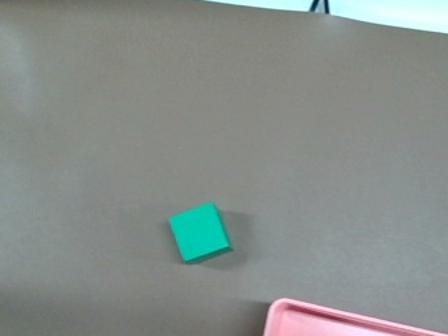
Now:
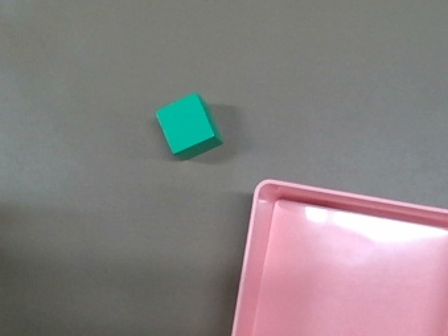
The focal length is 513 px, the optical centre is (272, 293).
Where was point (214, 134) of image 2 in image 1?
[228, 244]
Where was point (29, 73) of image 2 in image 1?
[41, 168]
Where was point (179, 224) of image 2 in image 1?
[184, 328]
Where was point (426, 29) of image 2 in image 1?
[438, 155]
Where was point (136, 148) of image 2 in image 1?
[145, 250]
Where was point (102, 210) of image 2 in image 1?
[104, 310]
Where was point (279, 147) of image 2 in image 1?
[291, 257]
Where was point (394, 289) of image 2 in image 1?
out of view
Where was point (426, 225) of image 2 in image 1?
out of view
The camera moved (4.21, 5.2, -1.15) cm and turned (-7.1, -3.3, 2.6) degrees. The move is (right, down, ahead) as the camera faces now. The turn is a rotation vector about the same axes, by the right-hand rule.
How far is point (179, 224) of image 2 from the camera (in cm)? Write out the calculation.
Match in image 1: (184, 328)
Lens distortion: small
Corrected for the turn = (184, 328) rotated by (7.1, 3.3, -2.6) degrees = (214, 268)
Parallax in y = 268 - 224 = 44 px
Pixels from centre = 268 - 293 = -25 px
Depth = (focal length * move down - pixels from centre * move ahead) / parallax = (513 * 5.2 - (-25) * (-1.15)) / 44 = (2667.6 - 28.75) / 44 = 2638.85 / 44 = 60.0 cm
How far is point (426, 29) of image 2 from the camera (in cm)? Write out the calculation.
Match in image 1: (438, 155)
Lens distortion: small
Corrected for the turn = (438, 155) rotated by (7.1, 3.3, -2.6) degrees = (471, 72)
Parallax in x = 471 - 426 = 45 px
Pixels from centre = 471 - 272 = 199 px
Depth = (focal length * move right - pixels from centre * move ahead) / parallax = (513 * 4.21 - 199 * (-1.15)) / 45 = (2159.73 - (-228.85)) / 45 = 2388.58 / 45 = 53.1 cm
